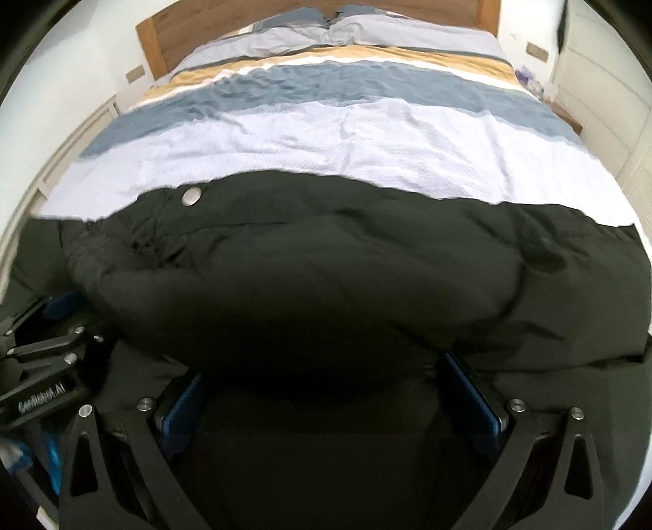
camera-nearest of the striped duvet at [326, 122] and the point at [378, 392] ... The point at [378, 392].
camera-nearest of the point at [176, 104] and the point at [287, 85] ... The point at [287, 85].
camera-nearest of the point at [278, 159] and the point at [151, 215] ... The point at [151, 215].
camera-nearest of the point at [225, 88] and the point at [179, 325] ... The point at [179, 325].
